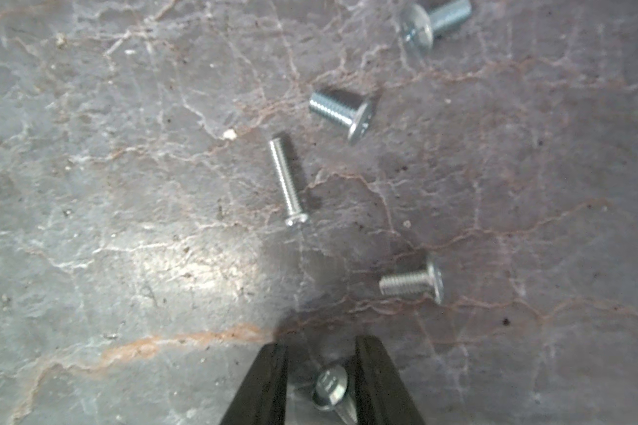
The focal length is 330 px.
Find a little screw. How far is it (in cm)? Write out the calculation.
Pixel: (351, 116)
Edge pixels: (317, 114), (369, 122)
Apparent size = √((369 - 317)² + (122 - 114)²) = 53 px
True size ≈ 1.3 cm
Depth = focal length × true size / apparent size = 330 × 1.3 / 53 = 8.1 cm
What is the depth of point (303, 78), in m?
0.09
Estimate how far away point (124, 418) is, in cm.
10.7
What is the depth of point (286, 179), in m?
0.09
